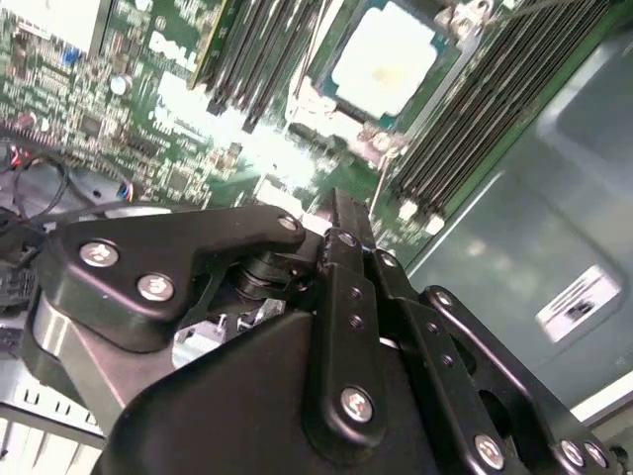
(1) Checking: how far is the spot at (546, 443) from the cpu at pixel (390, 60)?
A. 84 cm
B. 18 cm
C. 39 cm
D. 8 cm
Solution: B
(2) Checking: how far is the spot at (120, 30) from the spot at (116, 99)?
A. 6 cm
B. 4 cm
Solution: B
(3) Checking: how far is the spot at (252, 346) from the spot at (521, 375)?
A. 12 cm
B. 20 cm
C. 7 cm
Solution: C
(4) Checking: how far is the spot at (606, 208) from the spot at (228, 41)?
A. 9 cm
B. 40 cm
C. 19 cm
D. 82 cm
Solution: C
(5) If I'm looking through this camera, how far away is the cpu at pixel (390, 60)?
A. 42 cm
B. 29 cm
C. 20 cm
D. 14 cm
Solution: C
